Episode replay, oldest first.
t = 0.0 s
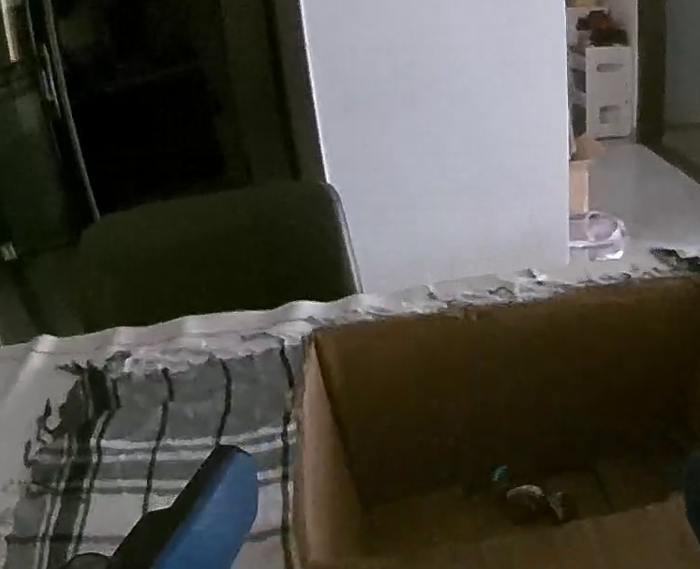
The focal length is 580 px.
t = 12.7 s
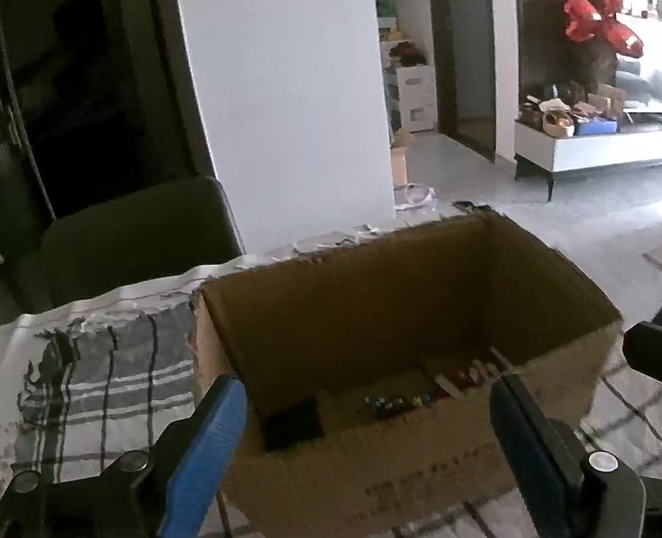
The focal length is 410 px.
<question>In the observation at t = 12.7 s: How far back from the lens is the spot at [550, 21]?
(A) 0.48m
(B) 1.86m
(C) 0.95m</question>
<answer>B</answer>
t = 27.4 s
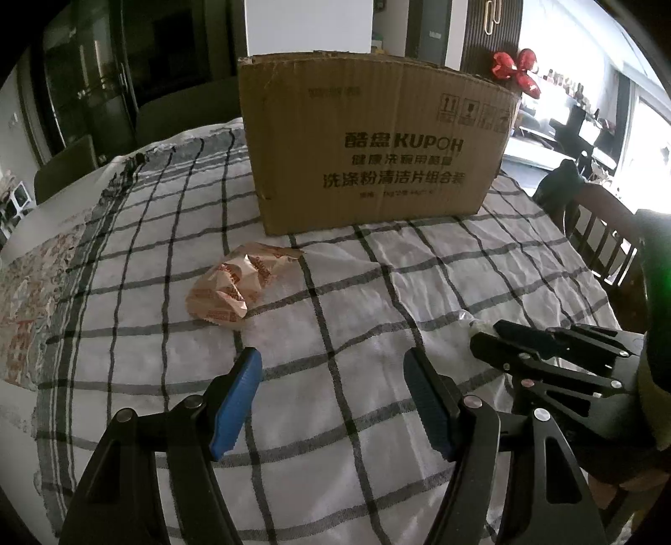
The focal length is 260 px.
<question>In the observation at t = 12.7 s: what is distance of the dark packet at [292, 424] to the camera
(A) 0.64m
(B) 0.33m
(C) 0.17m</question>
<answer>B</answer>
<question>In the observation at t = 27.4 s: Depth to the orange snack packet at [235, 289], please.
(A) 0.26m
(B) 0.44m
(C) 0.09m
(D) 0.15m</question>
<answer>D</answer>
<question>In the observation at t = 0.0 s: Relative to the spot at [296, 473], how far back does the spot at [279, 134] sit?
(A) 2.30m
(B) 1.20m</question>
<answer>B</answer>
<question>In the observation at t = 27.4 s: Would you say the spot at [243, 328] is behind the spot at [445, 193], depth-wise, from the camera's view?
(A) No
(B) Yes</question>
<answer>A</answer>
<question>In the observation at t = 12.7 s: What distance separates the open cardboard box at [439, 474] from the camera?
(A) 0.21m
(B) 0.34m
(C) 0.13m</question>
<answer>A</answer>
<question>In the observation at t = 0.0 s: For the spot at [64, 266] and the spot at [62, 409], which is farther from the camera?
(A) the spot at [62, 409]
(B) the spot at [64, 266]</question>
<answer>B</answer>
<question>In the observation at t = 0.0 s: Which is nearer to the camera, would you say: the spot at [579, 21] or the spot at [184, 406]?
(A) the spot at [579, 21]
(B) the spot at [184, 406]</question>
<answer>B</answer>
